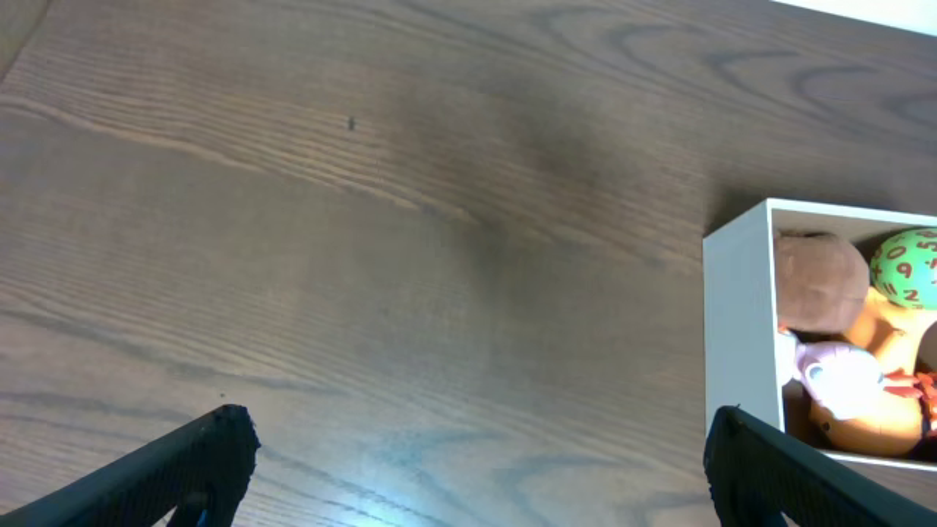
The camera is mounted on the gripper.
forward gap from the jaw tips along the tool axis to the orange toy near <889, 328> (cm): 25.2
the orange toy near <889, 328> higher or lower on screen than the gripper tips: higher
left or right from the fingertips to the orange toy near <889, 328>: right
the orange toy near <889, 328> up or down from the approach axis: down
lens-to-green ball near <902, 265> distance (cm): 36.6
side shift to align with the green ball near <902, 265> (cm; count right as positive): +33.6
